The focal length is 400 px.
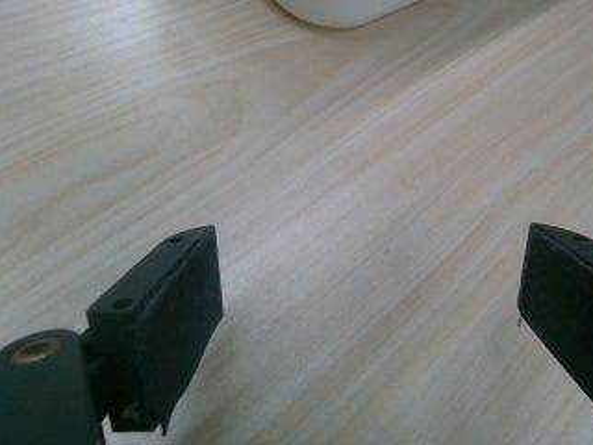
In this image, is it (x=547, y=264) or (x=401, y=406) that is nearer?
(x=547, y=264)

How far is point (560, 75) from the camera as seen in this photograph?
19.9 cm

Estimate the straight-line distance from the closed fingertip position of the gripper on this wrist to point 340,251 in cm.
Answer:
2.9

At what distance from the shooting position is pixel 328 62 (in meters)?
0.181

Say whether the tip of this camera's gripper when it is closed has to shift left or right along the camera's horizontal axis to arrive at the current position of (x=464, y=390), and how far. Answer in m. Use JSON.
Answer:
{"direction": "right", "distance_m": 0.034}

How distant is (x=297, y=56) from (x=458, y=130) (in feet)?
0.259

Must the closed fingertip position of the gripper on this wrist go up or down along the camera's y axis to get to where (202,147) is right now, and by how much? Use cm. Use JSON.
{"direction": "up", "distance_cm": 3.6}

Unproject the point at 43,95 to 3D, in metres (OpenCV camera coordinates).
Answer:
(-0.093, -0.047, 0.156)

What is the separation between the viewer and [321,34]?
0.189 m

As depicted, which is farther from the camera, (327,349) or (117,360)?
(327,349)

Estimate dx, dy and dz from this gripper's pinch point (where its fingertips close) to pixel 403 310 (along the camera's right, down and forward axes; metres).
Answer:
(0.016, 0.022, 0.021)

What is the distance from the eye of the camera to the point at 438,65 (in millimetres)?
189

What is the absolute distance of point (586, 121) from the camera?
185mm

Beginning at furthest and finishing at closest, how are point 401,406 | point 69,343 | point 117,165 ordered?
point 117,165 → point 401,406 → point 69,343

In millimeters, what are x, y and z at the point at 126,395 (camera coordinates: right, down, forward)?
(-27, 28, 67)

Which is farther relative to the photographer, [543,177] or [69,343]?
[543,177]

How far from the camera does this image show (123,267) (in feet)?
0.430

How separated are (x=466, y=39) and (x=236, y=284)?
0.564 ft

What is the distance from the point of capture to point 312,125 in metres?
0.164

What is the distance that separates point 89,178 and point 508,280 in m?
0.153

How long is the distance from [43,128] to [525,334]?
18.5 cm

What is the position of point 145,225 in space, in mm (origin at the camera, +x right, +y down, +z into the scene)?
(-50, 1, 138)

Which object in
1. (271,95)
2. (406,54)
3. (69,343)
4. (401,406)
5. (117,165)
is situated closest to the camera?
(69,343)

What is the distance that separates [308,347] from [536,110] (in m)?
0.157

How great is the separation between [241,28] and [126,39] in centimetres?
4.8

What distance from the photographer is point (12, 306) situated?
0.403 ft

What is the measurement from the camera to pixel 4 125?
14.9 centimetres
